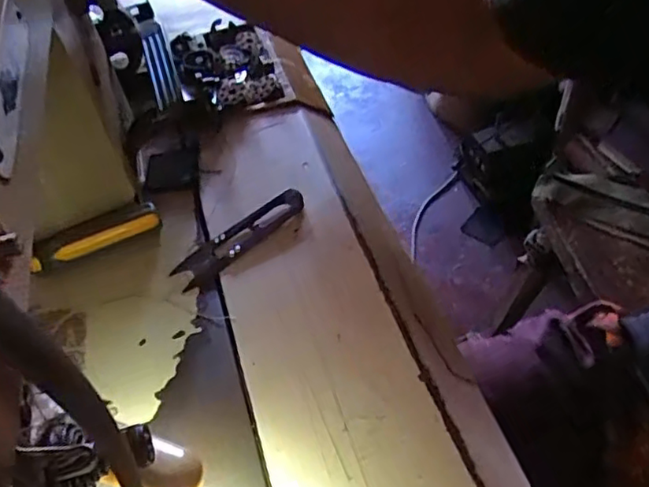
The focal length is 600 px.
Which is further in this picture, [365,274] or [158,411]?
[365,274]

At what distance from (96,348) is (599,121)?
96.8 cm

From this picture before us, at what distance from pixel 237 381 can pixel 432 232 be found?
1.150 metres

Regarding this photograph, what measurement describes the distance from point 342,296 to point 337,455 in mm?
99

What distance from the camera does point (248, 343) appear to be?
343 mm

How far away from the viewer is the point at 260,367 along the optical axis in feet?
1.087

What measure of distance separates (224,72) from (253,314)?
0.861 feet

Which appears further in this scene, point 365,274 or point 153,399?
point 365,274

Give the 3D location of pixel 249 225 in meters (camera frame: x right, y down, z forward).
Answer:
(-0.050, -0.012, 0.404)

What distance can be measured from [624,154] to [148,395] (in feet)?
3.098

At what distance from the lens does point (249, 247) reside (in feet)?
1.290

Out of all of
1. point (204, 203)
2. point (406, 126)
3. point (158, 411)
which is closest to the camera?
point (158, 411)

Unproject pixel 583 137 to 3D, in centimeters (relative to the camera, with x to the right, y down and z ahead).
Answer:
(45.7, -18.7, 106.7)

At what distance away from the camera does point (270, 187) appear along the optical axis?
0.433m

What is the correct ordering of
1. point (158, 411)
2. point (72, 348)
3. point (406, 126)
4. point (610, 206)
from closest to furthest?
point (158, 411), point (72, 348), point (610, 206), point (406, 126)

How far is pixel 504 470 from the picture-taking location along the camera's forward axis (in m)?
0.305

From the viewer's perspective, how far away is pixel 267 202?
1.357 ft

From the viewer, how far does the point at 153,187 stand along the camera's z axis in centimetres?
44.1

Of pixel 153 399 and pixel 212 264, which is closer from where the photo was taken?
pixel 153 399

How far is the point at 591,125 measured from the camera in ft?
3.468

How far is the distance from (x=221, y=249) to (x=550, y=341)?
0.286 meters

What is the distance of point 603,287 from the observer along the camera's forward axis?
28.95 inches

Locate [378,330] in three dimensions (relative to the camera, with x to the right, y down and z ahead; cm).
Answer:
(3.1, 5.0, 34.5)
